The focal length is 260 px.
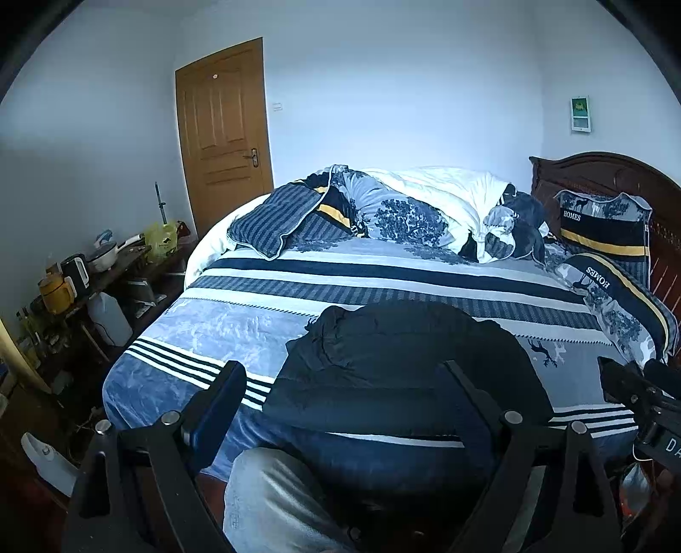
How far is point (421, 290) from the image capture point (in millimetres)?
821

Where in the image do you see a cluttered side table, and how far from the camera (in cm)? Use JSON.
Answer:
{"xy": [129, 268], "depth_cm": 126.7}

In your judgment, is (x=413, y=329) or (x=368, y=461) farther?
(x=413, y=329)

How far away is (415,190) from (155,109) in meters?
2.48

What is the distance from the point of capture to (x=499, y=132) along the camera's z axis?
1.61m

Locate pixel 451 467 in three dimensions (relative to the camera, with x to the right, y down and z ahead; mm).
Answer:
(203, 317, 367)

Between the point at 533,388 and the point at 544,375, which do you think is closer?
the point at 533,388

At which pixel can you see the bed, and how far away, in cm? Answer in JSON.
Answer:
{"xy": [238, 315], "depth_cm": 75.7}

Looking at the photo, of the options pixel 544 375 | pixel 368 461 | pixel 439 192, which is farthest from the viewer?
pixel 439 192

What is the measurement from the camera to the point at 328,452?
0.41 meters

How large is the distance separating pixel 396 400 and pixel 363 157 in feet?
6.69

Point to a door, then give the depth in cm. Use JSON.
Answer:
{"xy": [226, 128], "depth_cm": 193.3}

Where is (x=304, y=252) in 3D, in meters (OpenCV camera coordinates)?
(-0.158, -0.181, 1.138)

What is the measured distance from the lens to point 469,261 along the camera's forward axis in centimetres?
99.2

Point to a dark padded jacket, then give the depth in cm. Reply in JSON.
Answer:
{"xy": [404, 366], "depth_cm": 47.8}

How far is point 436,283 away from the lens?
85.0 cm

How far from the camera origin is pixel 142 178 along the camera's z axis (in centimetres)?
166.6

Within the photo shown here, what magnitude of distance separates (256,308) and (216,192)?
6.920 ft

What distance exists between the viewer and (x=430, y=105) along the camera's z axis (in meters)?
1.64

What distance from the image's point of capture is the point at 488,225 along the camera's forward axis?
1.00m

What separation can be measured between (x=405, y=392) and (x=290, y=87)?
7.756 ft
